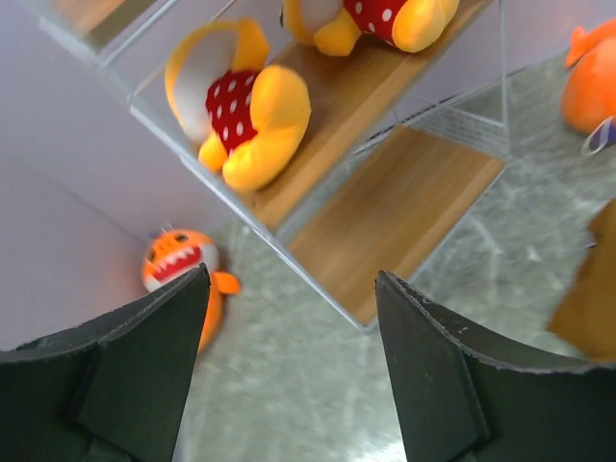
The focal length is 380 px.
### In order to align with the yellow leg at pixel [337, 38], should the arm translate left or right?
The yellow leg at pixel [337, 38] is positioned to the gripper's right.

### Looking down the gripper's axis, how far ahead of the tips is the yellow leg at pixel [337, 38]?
The forward distance from the fingertips along the gripper's pointing direction to the yellow leg at pixel [337, 38] is 25.7 centimetres.

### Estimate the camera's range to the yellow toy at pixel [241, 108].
From the viewpoint of this photo, the yellow toy at pixel [241, 108] is 29.0 centimetres away.

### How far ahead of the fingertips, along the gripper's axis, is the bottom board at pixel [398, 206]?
Along where the gripper points, the separation between its tips and the bottom board at pixel [398, 206] is 29.4 centimetres.

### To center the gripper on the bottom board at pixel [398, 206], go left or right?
Relative to the gripper, the bottom board at pixel [398, 206] is on the right.

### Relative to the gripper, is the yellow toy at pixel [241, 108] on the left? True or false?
true

